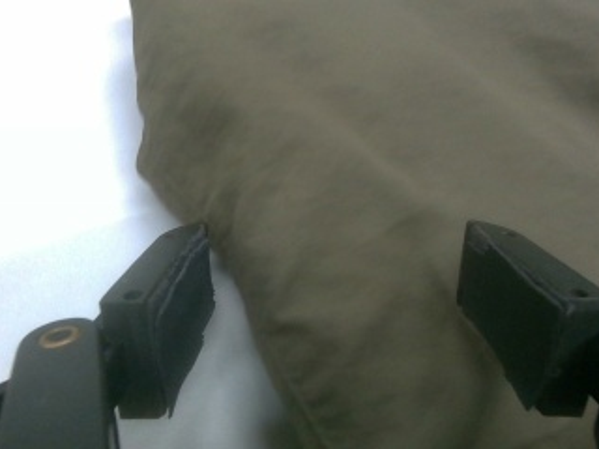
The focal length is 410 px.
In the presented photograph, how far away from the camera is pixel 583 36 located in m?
0.172

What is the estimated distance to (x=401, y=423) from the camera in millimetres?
80

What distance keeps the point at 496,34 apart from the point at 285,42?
0.116 m

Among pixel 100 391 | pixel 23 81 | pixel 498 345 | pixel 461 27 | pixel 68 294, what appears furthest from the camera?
pixel 461 27

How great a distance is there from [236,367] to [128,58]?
4.26 inches

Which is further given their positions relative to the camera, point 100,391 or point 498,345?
point 498,345

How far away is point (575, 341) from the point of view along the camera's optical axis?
0.217ft

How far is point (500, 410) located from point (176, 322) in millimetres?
70

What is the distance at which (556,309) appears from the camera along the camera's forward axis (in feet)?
0.215

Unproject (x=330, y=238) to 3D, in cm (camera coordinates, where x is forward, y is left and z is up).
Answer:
(8.6, -0.7, -0.3)

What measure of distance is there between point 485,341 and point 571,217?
5.5cm

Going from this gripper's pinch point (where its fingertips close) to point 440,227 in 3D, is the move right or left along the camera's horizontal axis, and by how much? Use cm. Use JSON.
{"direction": "right", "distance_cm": 2.5}

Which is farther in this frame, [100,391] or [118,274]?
[118,274]

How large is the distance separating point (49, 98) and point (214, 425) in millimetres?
108

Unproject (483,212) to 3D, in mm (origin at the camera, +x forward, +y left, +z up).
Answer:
(107, -49, 3)

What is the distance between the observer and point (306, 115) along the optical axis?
9.3cm

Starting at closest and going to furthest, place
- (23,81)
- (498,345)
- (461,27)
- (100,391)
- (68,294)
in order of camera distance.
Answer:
(100,391) → (498,345) → (68,294) → (23,81) → (461,27)

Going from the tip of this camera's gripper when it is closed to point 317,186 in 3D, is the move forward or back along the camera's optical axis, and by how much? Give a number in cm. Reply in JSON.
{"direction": "back", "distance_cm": 2.5}

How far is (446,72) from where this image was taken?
0.127m

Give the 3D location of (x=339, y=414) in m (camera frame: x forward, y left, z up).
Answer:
(0.080, -0.008, -0.037)

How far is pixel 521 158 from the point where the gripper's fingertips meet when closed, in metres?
0.065

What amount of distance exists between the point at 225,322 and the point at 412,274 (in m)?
0.053

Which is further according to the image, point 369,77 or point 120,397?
point 369,77

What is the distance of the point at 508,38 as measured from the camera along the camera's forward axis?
170 millimetres

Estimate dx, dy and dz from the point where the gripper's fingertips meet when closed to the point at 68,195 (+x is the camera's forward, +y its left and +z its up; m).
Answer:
(0.000, 0.074, 0.016)

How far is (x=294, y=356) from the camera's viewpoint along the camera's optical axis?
8.1 centimetres

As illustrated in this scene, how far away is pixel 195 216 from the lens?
3.72 inches
